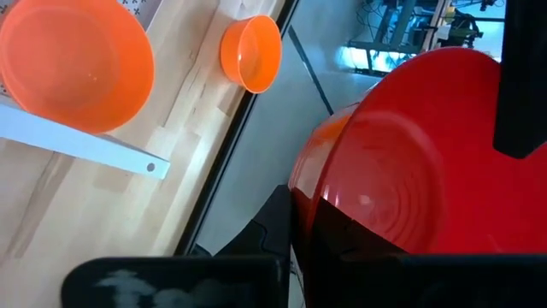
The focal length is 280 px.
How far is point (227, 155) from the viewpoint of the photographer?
487 mm

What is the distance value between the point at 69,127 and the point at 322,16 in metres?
2.829

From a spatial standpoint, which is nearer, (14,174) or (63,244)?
(14,174)

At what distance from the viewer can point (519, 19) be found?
95mm

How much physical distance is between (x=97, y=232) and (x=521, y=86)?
0.402 metres

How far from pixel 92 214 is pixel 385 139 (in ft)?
1.097

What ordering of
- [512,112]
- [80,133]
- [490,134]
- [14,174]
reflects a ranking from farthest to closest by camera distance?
[14,174]
[80,133]
[490,134]
[512,112]

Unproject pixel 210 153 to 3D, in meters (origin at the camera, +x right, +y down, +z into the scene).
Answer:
(-0.104, 0.001, 0.474)

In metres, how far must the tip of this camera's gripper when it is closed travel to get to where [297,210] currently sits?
0.019

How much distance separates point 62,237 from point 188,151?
0.614 ft

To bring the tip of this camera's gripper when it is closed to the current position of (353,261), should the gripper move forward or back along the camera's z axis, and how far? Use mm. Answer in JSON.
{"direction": "back", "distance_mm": 57}

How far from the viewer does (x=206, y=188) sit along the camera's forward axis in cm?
47.9

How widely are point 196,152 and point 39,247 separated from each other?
0.727 feet

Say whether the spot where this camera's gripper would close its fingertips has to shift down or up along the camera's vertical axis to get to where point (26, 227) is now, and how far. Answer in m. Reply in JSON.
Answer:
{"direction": "down", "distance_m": 0.054}

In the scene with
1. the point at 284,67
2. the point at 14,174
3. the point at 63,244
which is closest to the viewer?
the point at 14,174

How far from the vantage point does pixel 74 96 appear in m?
0.266

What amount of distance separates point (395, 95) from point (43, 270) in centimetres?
37.6

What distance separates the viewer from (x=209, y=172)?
48.4 cm

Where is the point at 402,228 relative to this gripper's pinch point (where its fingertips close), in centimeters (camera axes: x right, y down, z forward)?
(6.2, 2.3, 4.4)

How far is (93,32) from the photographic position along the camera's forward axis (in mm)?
264

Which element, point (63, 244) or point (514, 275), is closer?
point (514, 275)

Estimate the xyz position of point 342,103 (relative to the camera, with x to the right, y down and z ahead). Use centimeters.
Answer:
(94.4, -67.0, 373.7)

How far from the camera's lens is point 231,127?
1.629ft

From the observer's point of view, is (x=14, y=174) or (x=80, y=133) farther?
(x=14, y=174)

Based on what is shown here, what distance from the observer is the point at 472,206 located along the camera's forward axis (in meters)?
0.152

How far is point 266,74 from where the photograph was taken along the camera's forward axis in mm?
493

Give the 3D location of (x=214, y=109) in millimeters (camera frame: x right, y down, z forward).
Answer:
(-93, -70, 453)
